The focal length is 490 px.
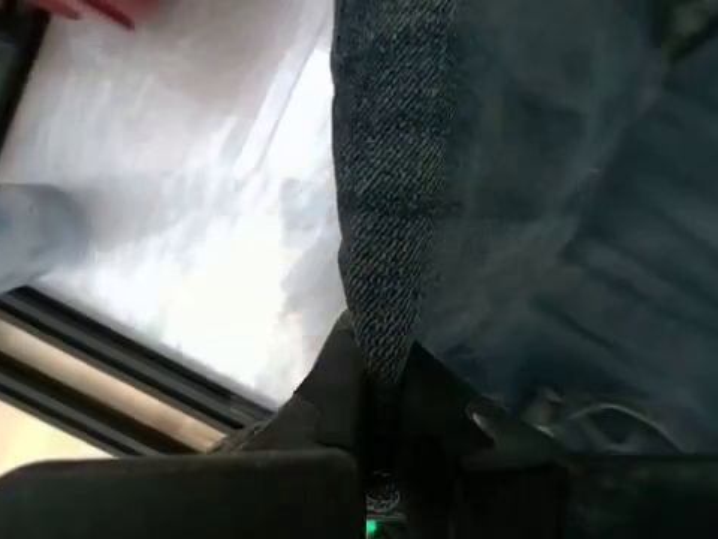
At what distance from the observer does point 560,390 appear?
0.319 m

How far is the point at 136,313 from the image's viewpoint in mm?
310

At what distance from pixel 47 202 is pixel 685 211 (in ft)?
1.257

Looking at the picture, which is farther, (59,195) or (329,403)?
(59,195)

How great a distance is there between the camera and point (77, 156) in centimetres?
29.1

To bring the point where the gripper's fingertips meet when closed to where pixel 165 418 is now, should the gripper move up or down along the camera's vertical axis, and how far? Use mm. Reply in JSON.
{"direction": "down", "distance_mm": 76}

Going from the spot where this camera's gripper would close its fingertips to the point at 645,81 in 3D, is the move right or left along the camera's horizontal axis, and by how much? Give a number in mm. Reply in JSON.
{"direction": "right", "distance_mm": 162}

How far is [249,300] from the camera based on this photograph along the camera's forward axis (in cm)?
30.9

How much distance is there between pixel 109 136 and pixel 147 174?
0.104ft

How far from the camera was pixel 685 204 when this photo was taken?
12.05 inches

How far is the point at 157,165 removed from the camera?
29.3cm

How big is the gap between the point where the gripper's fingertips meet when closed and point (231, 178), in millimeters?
217

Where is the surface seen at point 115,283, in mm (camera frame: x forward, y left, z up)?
(306, 159, -9)

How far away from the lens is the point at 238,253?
0.303 m

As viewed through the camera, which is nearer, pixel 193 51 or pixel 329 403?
pixel 329 403

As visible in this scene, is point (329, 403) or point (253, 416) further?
point (253, 416)

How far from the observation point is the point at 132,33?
0.912ft

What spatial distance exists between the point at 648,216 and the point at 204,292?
0.927 feet

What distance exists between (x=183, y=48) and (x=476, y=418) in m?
0.287

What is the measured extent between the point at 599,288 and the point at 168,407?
28.6cm

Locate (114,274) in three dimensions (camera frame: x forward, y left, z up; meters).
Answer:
(0.305, 0.159, -0.003)

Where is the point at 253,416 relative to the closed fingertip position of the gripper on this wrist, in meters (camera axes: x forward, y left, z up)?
(0.199, 0.072, -0.075)

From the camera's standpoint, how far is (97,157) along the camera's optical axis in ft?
0.957

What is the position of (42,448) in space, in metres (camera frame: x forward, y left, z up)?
(0.307, 0.212, -0.120)

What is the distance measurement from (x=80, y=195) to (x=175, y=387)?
0.445 ft
